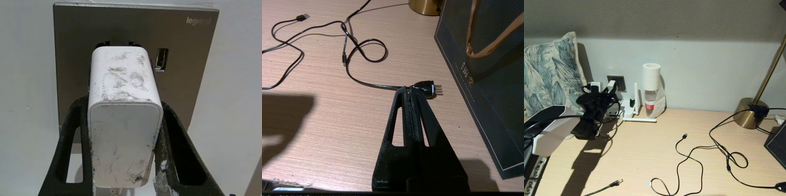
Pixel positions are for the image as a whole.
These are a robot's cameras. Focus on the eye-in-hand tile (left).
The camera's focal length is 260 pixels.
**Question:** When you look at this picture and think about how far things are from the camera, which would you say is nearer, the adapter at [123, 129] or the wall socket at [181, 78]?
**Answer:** The adapter, by the look of it.

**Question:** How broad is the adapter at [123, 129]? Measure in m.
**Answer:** Roughly 0.030 metres.

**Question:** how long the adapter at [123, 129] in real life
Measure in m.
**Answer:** Estimated 0.070 metres.

